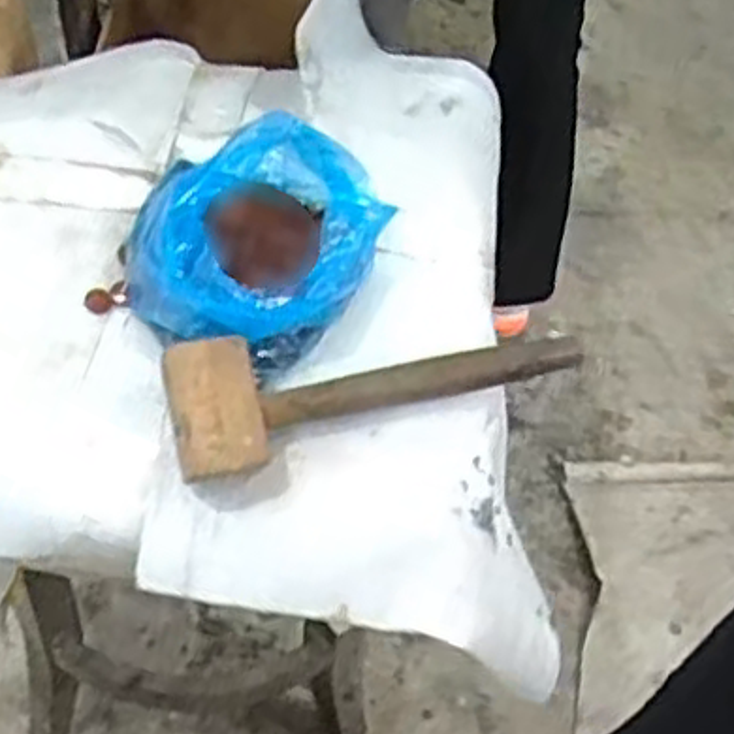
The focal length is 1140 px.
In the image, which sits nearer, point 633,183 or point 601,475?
point 601,475

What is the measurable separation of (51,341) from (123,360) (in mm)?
54

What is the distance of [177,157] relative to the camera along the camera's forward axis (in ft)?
3.037

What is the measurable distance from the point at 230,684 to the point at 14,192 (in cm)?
53.7

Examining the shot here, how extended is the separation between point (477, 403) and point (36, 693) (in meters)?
0.726

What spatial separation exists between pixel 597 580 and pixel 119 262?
34.54 inches

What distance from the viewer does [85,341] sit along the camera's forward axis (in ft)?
2.659

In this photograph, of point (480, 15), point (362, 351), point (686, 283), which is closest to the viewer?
point (362, 351)

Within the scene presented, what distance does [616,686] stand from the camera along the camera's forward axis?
1.425 metres

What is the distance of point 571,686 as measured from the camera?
1408mm

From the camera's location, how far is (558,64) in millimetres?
1473

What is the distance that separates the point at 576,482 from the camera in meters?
1.583

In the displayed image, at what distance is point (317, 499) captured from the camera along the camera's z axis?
30.40 inches

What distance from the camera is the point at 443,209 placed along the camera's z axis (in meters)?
0.916

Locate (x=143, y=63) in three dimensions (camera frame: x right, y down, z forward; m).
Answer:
(-0.193, -0.263, 0.967)

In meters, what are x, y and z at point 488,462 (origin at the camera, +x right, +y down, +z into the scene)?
(0.086, 0.067, 0.816)

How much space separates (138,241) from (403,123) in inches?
10.69

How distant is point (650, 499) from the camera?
1.576m

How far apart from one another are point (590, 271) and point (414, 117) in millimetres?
857

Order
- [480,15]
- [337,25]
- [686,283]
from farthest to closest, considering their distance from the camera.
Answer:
[480,15] > [686,283] > [337,25]

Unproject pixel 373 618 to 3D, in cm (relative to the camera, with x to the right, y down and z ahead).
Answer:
(0.4, 16.5, 76.2)

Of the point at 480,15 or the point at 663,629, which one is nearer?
the point at 663,629

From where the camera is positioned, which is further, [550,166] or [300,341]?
[550,166]
